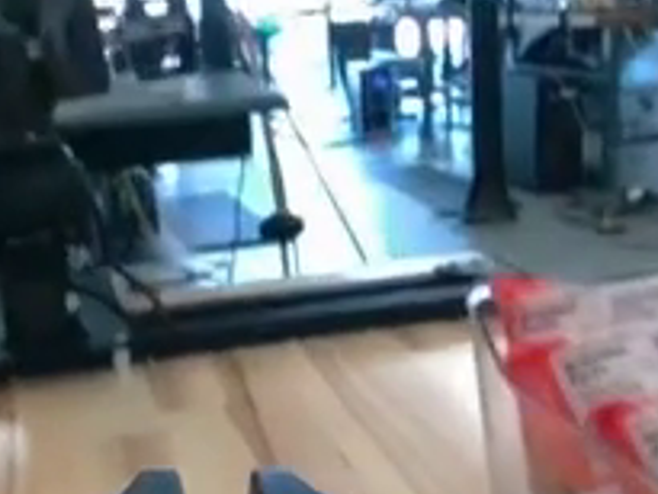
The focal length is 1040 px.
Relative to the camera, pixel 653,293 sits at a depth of 49 centimetres.
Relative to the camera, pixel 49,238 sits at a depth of 73 centimetres.
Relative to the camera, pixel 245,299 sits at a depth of 83 centimetres.
